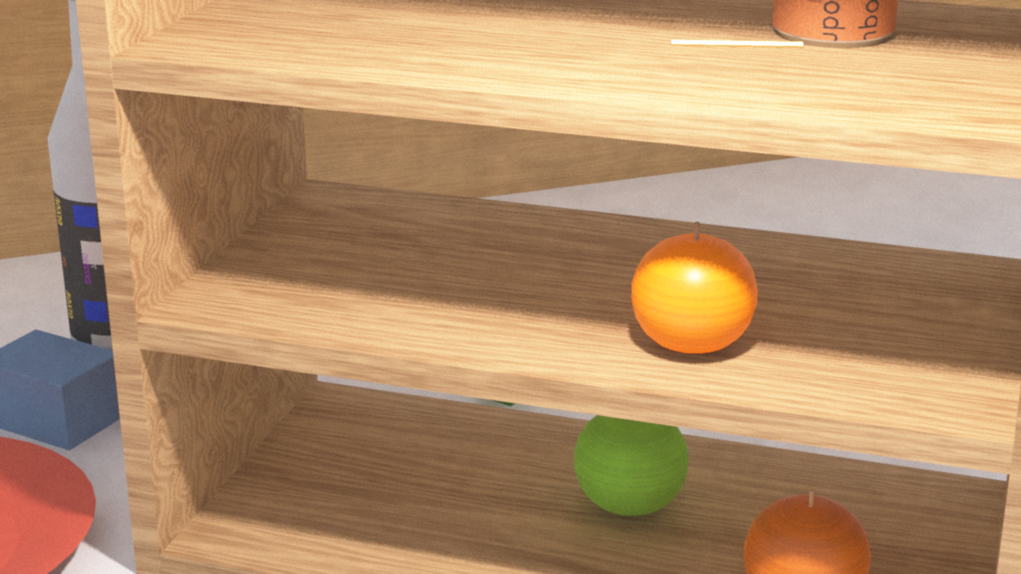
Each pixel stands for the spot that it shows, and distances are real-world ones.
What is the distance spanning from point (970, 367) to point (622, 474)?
0.735 feet

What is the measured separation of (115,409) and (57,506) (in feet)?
0.45

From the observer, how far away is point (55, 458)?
1.15 m

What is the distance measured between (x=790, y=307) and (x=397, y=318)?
22.3cm

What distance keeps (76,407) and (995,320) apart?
604 mm

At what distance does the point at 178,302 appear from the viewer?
3.320 ft

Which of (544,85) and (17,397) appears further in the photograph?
(17,397)

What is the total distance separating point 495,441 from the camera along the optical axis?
3.857 feet

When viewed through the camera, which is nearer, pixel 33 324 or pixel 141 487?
pixel 141 487

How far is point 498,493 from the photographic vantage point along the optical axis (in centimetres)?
111.5

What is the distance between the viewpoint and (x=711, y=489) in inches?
43.99

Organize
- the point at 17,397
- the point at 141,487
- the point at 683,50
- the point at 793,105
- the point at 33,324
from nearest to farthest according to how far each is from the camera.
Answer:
the point at 793,105 < the point at 683,50 < the point at 141,487 < the point at 17,397 < the point at 33,324

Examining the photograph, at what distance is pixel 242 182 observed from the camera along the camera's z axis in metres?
1.10

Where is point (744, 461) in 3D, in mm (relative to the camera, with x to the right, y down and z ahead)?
(152, 113, 1150)

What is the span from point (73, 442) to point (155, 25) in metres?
0.36

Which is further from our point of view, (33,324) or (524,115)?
(33,324)

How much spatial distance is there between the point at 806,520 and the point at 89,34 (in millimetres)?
463

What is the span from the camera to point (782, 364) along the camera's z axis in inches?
36.90

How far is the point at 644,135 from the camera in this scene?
853mm

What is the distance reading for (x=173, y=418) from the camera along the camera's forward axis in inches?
41.20

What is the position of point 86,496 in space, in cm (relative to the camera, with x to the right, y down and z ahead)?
(-26.4, 13.0, 110.3)

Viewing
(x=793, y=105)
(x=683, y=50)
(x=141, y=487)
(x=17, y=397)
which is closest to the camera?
(x=793, y=105)

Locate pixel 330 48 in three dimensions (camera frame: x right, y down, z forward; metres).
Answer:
(-0.096, -0.127, 0.941)
